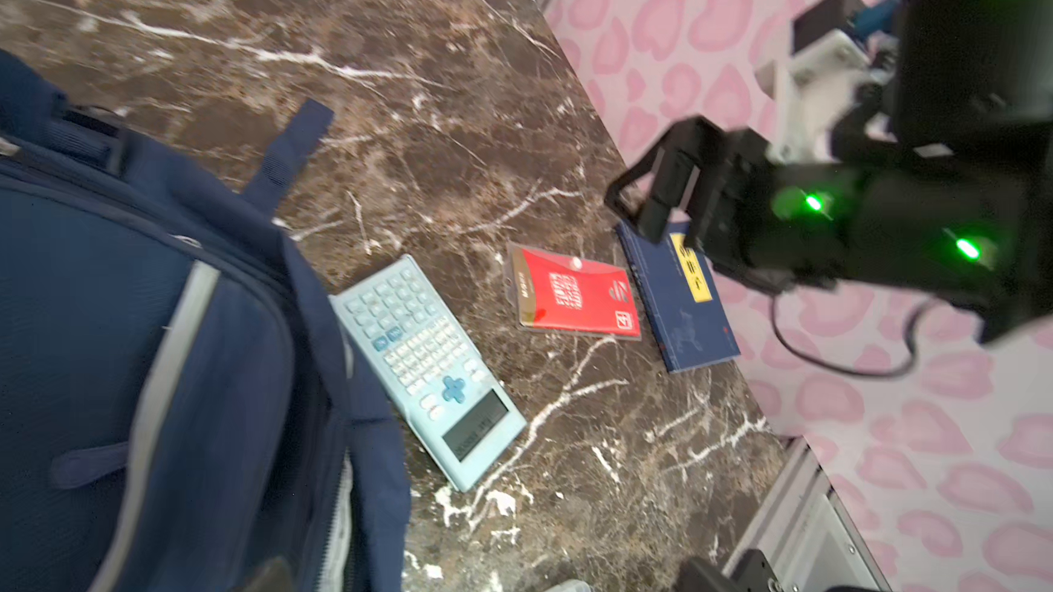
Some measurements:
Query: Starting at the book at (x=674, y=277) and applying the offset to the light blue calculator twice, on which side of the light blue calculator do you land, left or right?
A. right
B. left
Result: B. left
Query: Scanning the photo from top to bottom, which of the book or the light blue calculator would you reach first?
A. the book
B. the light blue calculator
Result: A. the book
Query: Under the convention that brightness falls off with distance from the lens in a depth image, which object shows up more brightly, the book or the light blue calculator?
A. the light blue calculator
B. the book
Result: A. the light blue calculator
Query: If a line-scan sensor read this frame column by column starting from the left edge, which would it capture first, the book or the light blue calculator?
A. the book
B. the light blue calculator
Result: B. the light blue calculator
